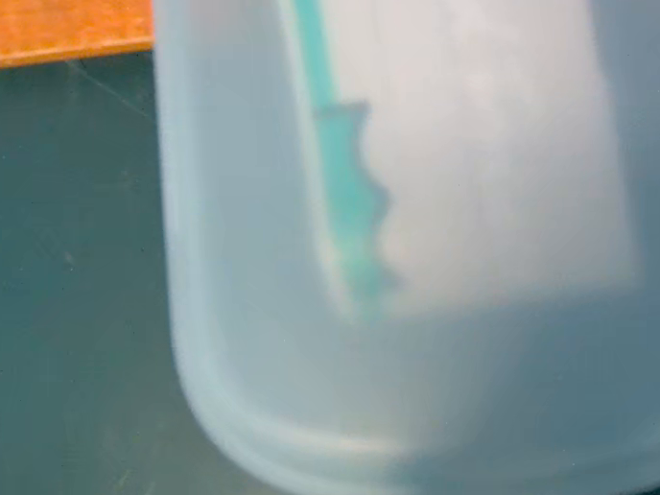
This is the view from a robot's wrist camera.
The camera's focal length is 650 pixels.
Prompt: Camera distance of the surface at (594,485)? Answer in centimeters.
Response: 7.0 cm.

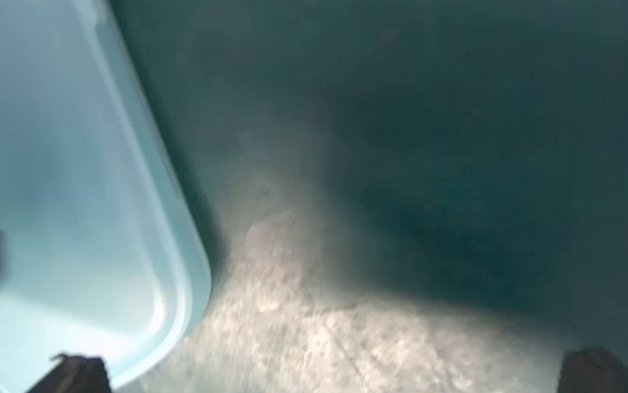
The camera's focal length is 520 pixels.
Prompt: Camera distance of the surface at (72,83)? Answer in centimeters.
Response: 16.6 cm.

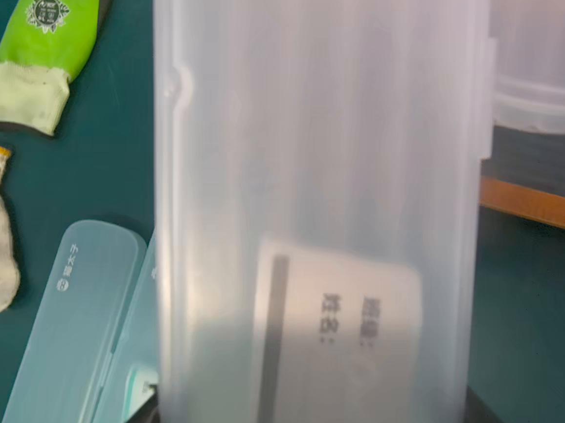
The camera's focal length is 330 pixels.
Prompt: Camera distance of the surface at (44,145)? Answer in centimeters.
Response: 34.3 cm.

